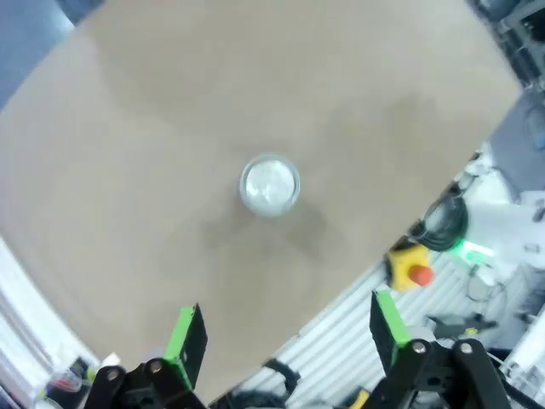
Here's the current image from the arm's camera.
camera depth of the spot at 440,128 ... 17.4 inches.
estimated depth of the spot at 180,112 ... 15.2 inches.
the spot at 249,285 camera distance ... 16.7 inches.
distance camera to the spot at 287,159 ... 16.3 inches.
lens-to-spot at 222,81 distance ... 15.3 inches.
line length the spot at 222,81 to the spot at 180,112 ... 2.8 inches.
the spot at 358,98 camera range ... 16.5 inches.
